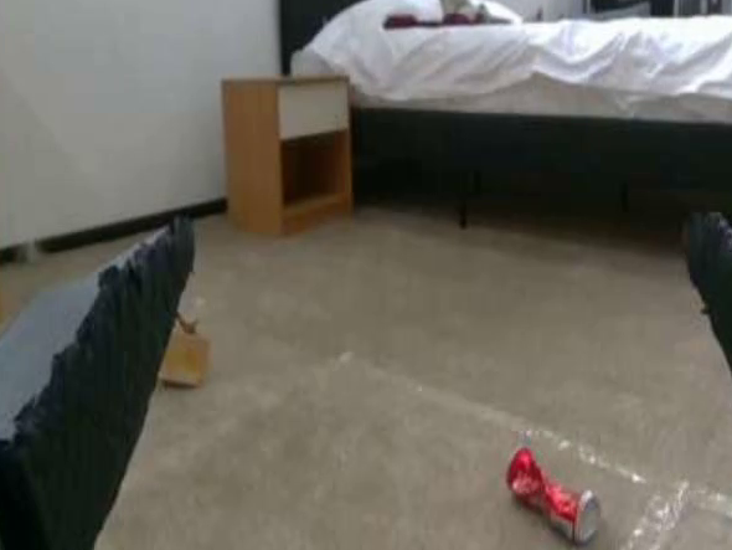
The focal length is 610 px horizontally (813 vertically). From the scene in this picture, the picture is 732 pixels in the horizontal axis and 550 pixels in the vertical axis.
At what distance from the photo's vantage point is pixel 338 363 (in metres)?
1.319

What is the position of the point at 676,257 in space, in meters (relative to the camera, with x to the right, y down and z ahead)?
(0.982, -0.041, 1.857)

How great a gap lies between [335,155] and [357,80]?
257 millimetres

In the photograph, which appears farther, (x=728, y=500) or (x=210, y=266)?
(x=210, y=266)

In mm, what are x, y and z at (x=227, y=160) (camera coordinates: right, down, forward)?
(-535, -337, 2380)

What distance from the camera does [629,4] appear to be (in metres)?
4.793

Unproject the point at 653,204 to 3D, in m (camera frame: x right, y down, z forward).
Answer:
(1.173, -0.216, 2.399)

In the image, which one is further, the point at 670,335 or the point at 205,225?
the point at 205,225

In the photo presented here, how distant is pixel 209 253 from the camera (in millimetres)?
2117

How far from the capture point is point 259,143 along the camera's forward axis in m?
2.243

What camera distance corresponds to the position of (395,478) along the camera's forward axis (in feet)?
3.101

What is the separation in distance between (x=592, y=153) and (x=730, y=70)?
43.5 cm

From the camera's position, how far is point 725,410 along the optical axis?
1064 mm

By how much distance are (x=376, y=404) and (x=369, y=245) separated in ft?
3.304

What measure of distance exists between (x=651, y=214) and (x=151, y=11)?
6.732 feet

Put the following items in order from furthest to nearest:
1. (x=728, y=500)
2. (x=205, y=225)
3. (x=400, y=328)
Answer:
(x=205, y=225) > (x=400, y=328) > (x=728, y=500)

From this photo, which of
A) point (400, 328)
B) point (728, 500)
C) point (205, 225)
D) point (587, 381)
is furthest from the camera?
point (205, 225)

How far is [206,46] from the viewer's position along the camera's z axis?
252.4cm

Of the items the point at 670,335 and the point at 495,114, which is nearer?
the point at 670,335

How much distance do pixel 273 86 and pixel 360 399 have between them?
48.90 inches

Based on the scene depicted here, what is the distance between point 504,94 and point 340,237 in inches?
27.69

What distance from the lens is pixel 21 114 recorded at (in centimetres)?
204.8

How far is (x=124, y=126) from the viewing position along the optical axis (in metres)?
2.306
